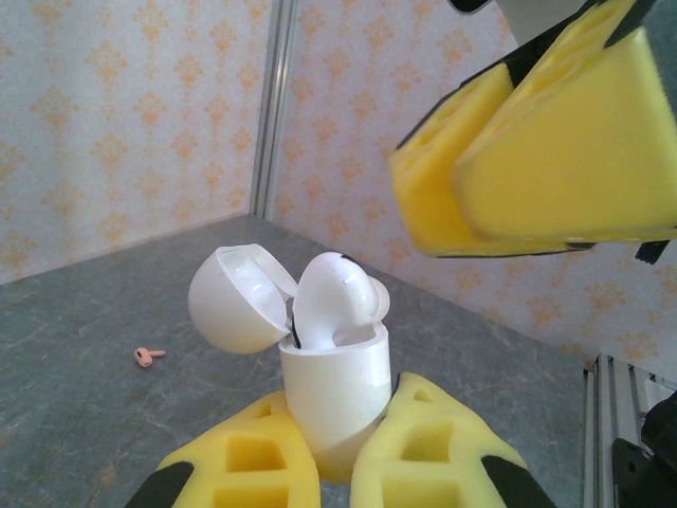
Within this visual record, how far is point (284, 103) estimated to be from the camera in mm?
863

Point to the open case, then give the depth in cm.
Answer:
(333, 386), 7.1 cm

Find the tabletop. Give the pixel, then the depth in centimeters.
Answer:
(86, 424), 38.5 centimeters

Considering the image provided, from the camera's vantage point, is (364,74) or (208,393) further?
(364,74)

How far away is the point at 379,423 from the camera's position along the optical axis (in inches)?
2.92

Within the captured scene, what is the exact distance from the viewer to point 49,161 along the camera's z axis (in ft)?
1.826

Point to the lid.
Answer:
(234,302)

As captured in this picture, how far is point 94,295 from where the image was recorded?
0.560m

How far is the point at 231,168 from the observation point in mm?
860

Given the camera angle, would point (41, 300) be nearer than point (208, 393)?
No

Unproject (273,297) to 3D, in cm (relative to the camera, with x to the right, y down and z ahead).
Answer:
(-1.2, 0.8, 8.1)

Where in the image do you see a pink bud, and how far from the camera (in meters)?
(149, 357), 0.465 meters

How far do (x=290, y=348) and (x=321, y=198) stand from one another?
82.2 centimetres

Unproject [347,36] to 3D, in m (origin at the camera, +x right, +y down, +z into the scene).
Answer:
(0.026, -0.401, 0.760)

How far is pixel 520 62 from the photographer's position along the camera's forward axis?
4.76 inches

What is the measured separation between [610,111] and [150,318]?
56.2 cm

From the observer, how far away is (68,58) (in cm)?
53.1

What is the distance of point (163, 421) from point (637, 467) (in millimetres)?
503

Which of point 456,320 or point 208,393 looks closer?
point 208,393

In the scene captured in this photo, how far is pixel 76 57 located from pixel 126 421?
463mm

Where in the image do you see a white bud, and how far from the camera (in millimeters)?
(333, 297), 78 millimeters

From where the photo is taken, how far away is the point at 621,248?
0.630 metres
